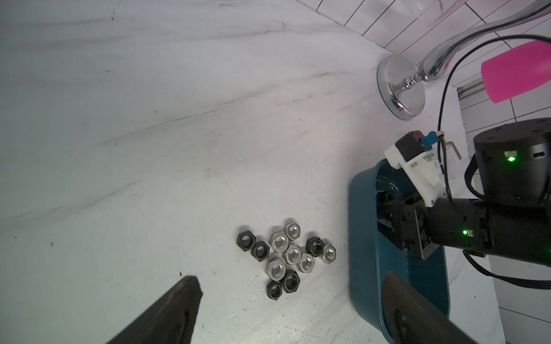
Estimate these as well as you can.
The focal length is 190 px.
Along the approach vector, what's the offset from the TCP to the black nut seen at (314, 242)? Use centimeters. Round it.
15cm.

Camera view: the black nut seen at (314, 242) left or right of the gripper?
Right.

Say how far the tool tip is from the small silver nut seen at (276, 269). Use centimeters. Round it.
18cm.

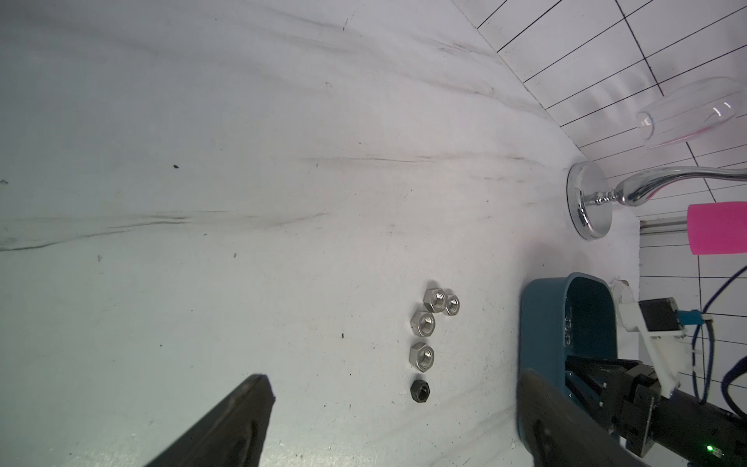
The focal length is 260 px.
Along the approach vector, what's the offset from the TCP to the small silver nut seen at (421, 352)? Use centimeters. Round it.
14cm.

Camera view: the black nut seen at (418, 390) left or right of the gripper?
Right.

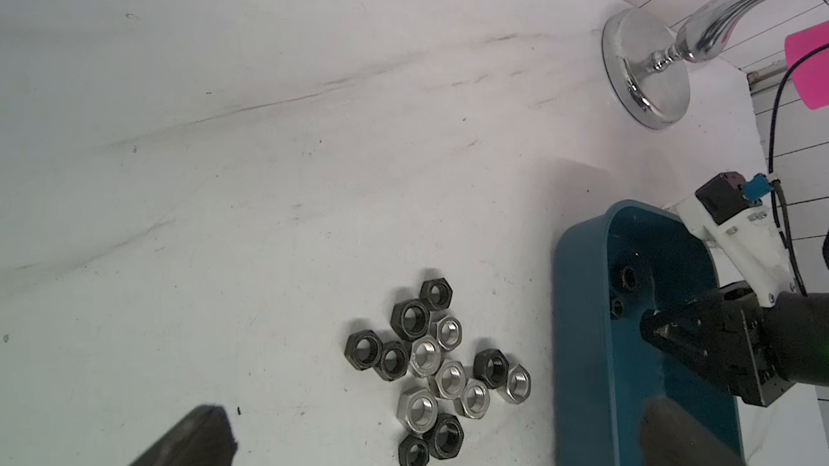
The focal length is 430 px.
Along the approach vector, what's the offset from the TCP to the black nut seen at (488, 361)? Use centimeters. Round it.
16cm.

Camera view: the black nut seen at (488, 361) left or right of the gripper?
Right.

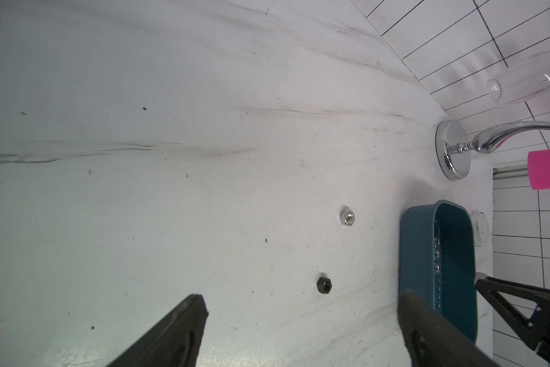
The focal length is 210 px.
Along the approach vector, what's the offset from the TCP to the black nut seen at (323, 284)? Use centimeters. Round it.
13cm.

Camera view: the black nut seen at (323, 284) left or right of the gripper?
Right.

